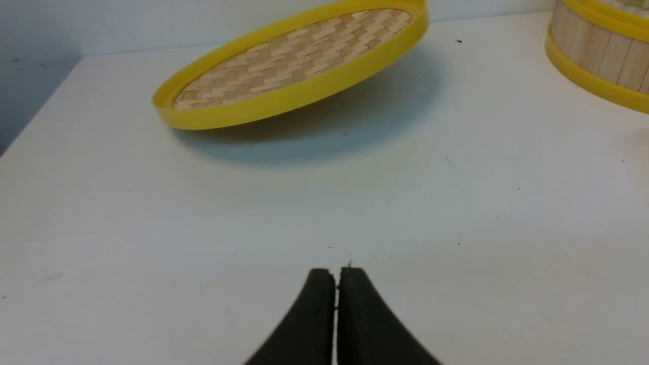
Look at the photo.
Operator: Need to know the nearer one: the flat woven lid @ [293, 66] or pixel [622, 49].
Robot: Pixel [622, 49].
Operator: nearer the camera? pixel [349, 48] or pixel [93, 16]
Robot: Pixel [349, 48].
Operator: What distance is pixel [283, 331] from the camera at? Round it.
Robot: 8 cm.
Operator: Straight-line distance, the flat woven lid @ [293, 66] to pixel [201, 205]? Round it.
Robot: 20 cm.
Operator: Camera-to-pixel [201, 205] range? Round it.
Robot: 36 cm.
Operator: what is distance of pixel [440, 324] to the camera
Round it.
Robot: 26 cm.
